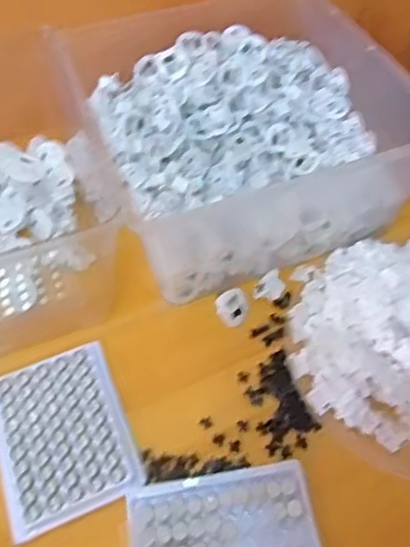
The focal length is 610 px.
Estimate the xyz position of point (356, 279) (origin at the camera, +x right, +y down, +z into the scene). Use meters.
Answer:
(0.131, 0.003, 0.527)

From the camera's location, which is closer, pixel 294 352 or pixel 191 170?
pixel 294 352

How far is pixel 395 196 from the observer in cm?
55.8

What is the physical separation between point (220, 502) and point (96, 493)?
0.289ft

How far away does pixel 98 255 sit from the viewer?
0.566 meters

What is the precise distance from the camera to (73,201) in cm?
61.5

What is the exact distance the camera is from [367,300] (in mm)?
515

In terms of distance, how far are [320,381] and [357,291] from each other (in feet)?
0.270

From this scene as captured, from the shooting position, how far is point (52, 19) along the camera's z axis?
0.612m

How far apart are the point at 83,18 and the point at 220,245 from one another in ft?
0.978

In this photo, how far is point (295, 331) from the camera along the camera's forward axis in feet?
1.755

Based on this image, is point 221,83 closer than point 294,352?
No

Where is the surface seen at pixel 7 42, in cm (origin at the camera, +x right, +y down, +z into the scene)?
(-20.9, -24.4, 62.1)

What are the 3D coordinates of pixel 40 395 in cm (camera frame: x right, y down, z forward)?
(-13.0, 9.4, 50.7)

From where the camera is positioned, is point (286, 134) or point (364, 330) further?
point (286, 134)

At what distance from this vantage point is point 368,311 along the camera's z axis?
513mm

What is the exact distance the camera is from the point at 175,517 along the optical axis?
45.6 cm

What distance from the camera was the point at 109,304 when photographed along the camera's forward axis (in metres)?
0.554

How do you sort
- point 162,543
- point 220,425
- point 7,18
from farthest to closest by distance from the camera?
point 7,18, point 220,425, point 162,543

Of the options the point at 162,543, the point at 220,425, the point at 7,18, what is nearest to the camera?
the point at 162,543

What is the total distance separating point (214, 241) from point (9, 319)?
18.9cm

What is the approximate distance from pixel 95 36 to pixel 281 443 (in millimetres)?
429

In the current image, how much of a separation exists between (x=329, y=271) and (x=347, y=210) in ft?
0.214
